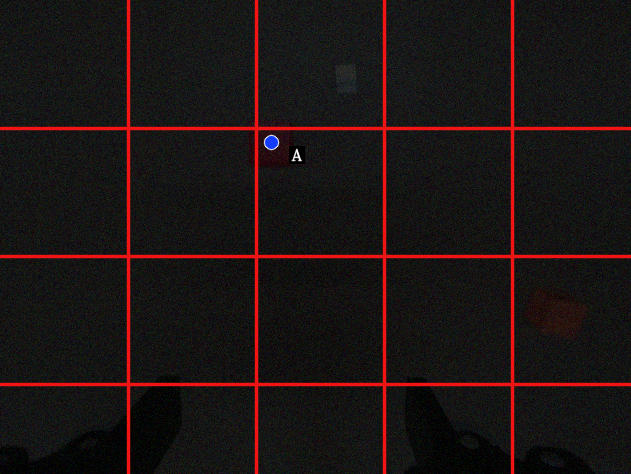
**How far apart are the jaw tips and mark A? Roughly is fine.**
325mm.

